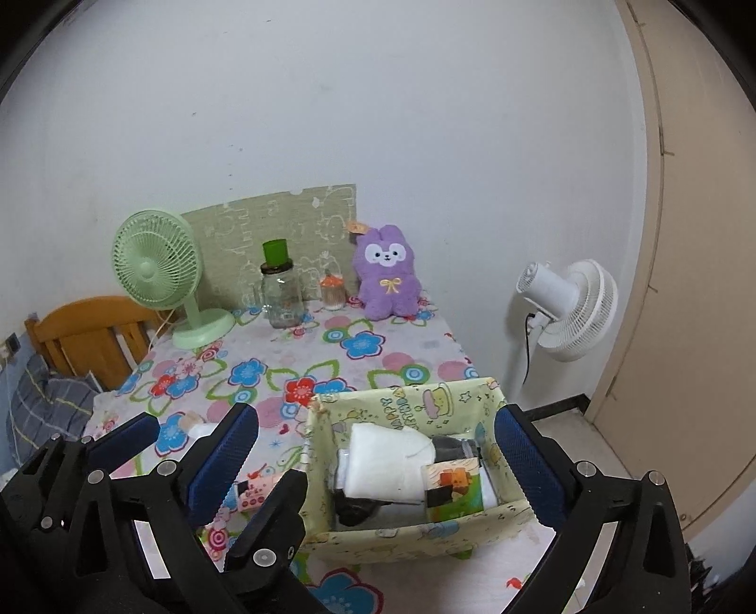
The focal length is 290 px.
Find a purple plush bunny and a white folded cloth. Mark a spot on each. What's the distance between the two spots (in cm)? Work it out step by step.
Purple plush bunny: pixel (388, 274), depth ≈ 60.5 cm
White folded cloth: pixel (388, 461), depth ≈ 24.2 cm
Gap in the image plane ≈ 22.7 cm
Depth gap = 60.5 − 24.2 = 36.3 cm
Straight-line distance = √(gap in the image plane² + depth gap²) = √(22.7² + 36.3²) = 42.8 cm
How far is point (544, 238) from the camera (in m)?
0.73
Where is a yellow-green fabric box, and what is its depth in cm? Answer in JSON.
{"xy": [411, 406], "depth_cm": 29.5}
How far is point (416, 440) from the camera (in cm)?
26.7
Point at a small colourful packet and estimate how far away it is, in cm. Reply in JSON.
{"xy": [454, 489], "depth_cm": 22.6}
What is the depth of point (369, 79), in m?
0.49
